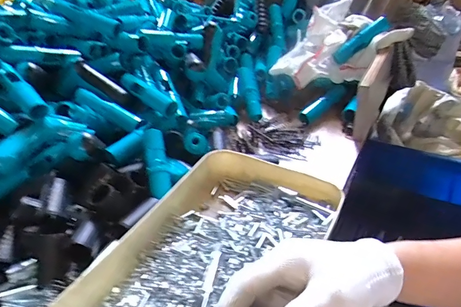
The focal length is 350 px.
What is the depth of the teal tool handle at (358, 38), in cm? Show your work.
Endpoints: (334, 61), (387, 19)
Actual size ≈ 13.1 cm
Size in pixels = √((387 - 334)² + (61 - 19)²) = 68 px
Depth = focal length · actual size / size in pixels = 350 · 13.1 / 68 = 67.4 cm
